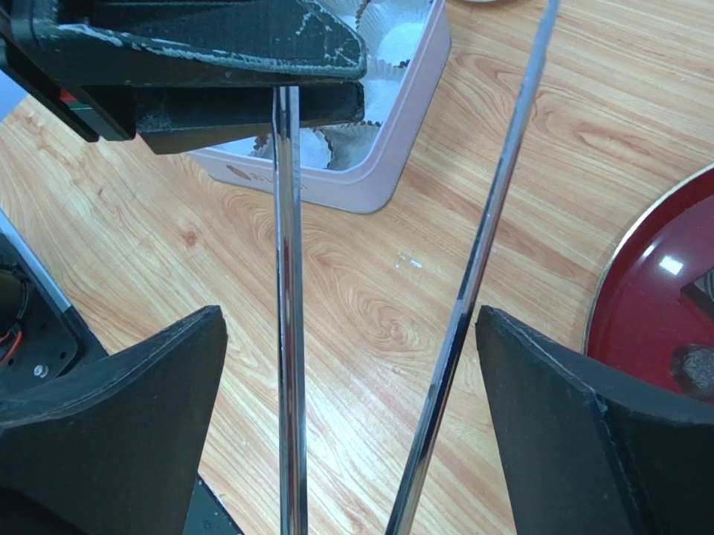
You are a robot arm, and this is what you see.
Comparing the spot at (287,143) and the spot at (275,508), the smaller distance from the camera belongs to the spot at (287,143).
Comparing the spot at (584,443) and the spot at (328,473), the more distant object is the spot at (328,473).
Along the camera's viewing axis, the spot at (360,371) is thirty-three centimetres out.
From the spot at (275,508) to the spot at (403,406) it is eleven centimetres.
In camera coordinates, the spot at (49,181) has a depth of forty-nine centimetres.
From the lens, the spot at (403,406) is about thirty-one centimetres away.
